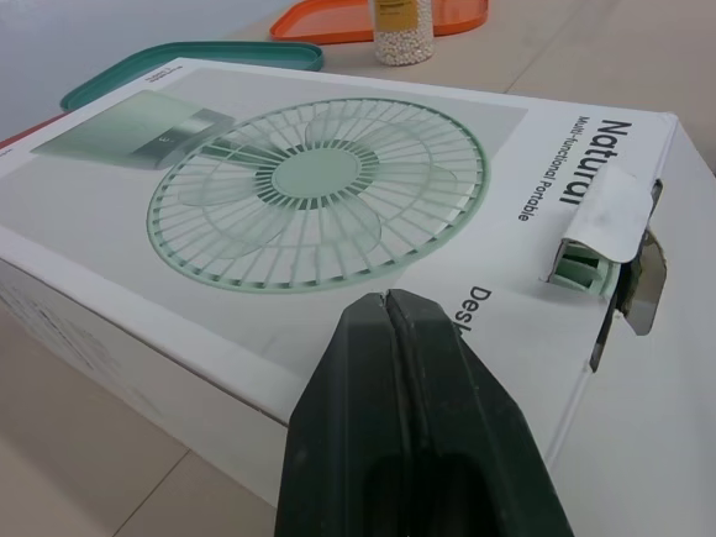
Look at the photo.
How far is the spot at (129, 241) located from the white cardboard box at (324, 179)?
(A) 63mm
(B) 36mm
A
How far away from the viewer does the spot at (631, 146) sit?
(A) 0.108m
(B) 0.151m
B
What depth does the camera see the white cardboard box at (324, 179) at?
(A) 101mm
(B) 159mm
B
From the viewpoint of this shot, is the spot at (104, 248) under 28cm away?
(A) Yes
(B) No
A
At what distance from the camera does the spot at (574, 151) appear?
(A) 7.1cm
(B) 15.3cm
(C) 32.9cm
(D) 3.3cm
B
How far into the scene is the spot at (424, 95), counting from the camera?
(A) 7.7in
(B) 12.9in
A
